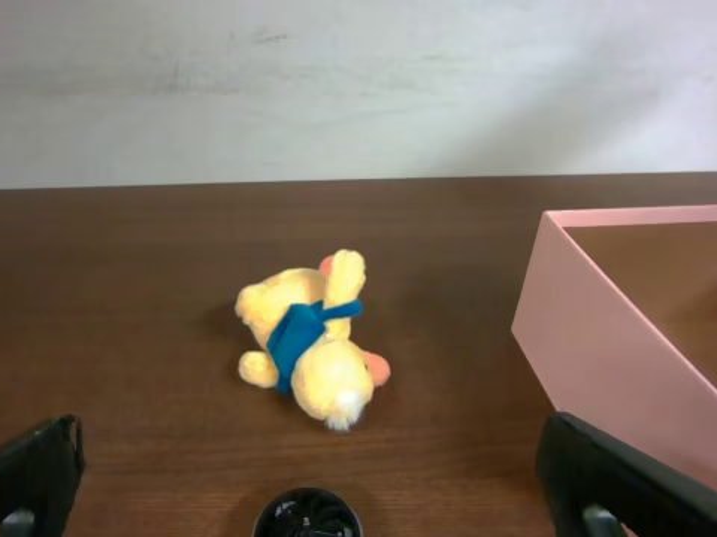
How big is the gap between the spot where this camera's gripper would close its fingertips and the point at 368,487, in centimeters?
20.0

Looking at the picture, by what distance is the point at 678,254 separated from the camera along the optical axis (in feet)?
1.174

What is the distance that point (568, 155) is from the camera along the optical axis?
2.106 ft

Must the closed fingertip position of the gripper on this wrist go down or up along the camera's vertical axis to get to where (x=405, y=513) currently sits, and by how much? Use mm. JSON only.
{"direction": "down", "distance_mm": 97}

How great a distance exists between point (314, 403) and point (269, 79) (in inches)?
16.12

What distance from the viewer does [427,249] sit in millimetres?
489

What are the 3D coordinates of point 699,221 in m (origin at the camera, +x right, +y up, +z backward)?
(0.226, 0.031, -0.343)

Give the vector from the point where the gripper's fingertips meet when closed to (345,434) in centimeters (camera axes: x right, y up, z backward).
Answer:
(0.2, -6.9, -20.6)

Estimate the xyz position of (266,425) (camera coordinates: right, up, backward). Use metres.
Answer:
(-0.059, -0.100, -0.303)

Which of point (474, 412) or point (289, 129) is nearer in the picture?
point (474, 412)

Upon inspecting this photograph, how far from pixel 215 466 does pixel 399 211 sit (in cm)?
36.1

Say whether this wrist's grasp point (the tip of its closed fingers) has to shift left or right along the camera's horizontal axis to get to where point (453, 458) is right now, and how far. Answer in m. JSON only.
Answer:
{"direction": "right", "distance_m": 0.065}

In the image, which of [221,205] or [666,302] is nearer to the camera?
[666,302]

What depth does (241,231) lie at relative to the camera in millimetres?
511

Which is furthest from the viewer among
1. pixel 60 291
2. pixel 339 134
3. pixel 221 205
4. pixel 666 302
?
pixel 339 134

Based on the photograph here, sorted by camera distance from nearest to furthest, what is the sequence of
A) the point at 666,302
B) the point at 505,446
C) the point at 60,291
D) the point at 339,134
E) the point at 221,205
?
the point at 505,446 → the point at 666,302 → the point at 60,291 → the point at 221,205 → the point at 339,134

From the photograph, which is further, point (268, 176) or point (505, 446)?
point (268, 176)

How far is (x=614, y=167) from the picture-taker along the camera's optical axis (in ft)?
2.157

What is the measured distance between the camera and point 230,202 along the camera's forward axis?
570 mm

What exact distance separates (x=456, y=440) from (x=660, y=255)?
0.197 metres

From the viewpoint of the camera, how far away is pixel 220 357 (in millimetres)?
352

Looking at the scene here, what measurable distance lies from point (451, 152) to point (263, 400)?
426mm

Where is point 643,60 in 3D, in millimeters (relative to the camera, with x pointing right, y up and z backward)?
(323, 238, -583)

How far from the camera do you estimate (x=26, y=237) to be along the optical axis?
0.486m

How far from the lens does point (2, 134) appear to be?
55.3 cm

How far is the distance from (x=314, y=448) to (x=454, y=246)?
27.2 centimetres

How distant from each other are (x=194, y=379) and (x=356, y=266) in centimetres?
14.0
